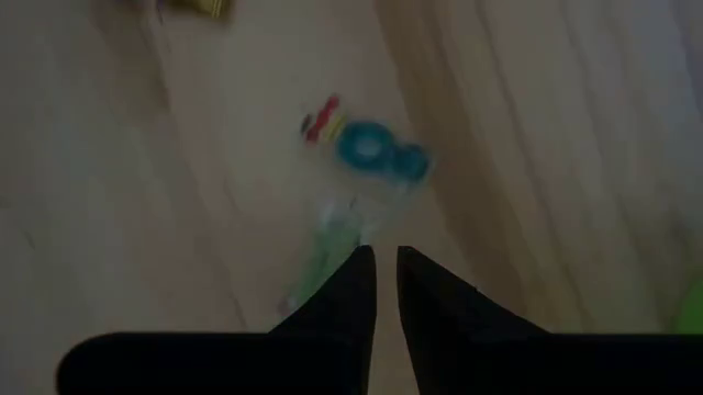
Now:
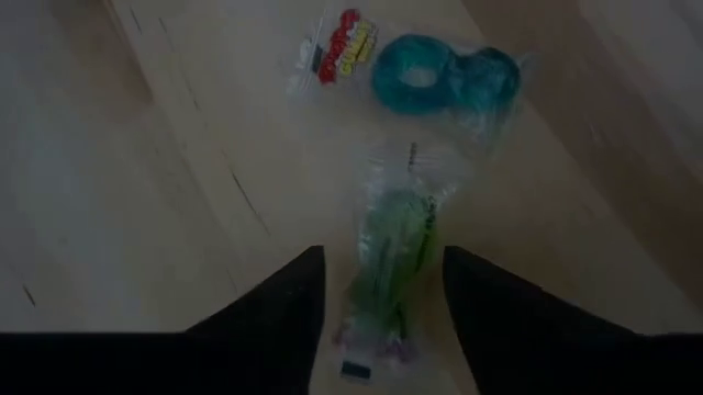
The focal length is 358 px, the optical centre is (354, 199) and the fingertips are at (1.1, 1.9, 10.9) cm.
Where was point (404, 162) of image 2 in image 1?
[347, 206]
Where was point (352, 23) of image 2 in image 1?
[333, 110]
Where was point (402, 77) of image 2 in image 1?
[358, 149]
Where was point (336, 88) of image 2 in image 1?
[316, 146]
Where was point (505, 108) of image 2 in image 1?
[414, 185]
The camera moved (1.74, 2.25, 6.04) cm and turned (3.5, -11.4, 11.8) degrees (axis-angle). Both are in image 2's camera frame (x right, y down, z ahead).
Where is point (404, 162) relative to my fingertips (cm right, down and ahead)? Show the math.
Same point in image 1: (347, 206)
Lens distortion: small
Without the rotation = (347, 206) rotated by (-3.5, 11.4, -11.8) degrees = (422, 222)
Shift in y = 222 - 162 = 60 px
Pixels from centre = 222 - 199 = 23 px
Depth = (focal length * move down - pixels from centre * move ahead) / shift = (358 * 2.25 - 23 * 6.04) / 60 = (805.5 - 138.92) / 60 = 666.58 / 60 = 11.1 cm
Right of the camera = (x - centre x) * depth / focal length = (404 - 354) * 11.1 / 358 = 1.6 cm
Down from the camera = (y - centre y) * depth / focal length = (162 - 199) * 11.1 / 358 = -1.1 cm
Offset = (right, down, depth) - fingertips = (1.6, -1.1, 11.1) - (1.1, 1.9, 10.9) = (0.5, -3.0, 0.2) cm
Between the fingers? no
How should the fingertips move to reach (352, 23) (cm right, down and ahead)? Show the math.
Same point in image 1: (333, 110)
Lens distortion: small
Without the rotation = (333, 110) rotated by (-3.5, 11.4, -11.8) degrees = (388, 131)
Shift in y = 131 - 23 = 108 px
Pixels from centre = 131 - 199 = -68 px
Depth = (focal length * move down - pixels from centre * move ahead) / shift = (358 * 2.25 - (-68) * 6.04) / 108 = (805.5 - (-410.72)) / 108 = 1216.22 / 108 = 11.3 cm
Right of the camera = (x - centre x) * depth / focal length = (352 - 354) * 11.3 / 358 = -0.1 cm
Down from the camera = (y - centre y) * depth / focal length = (23 - 199) * 11.3 / 358 = -5.6 cm
Offset = (right, down, depth) - fingertips = (-0.1, -5.6, 11.3) - (1.1, 1.9, 10.9) = (-1.2, -7.5, 0.4) cm
Between the fingers? no
